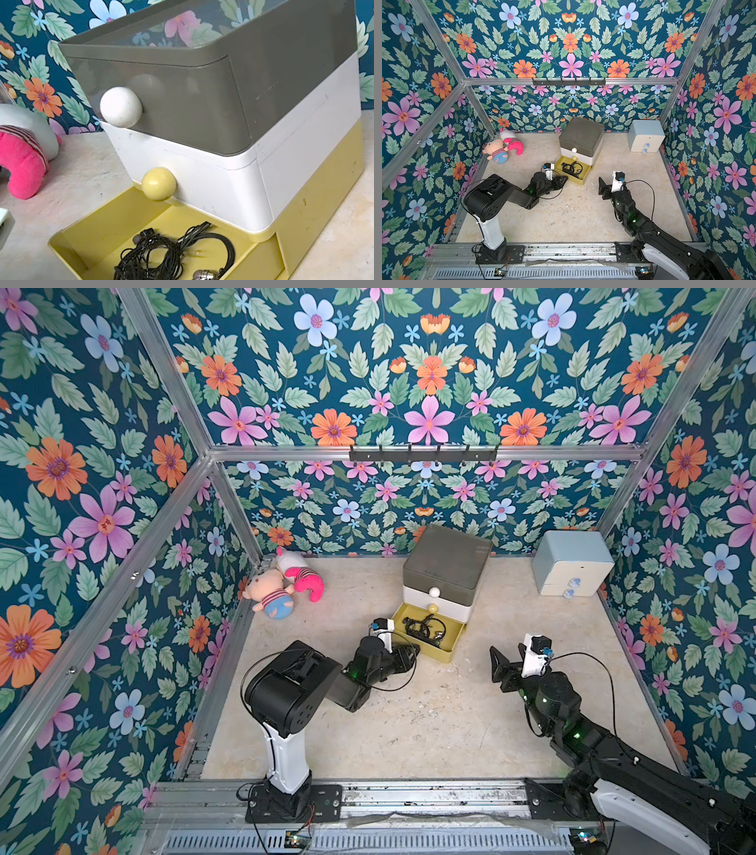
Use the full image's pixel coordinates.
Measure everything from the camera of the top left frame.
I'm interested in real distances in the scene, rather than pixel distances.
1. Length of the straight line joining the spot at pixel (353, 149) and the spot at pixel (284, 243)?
roughly 14.1 cm
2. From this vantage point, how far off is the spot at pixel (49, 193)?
About 61.3 cm.
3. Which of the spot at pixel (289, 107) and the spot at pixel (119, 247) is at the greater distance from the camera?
The spot at pixel (119, 247).
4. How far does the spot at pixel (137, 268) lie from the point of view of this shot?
Roughly 34.1 cm from the viewpoint.
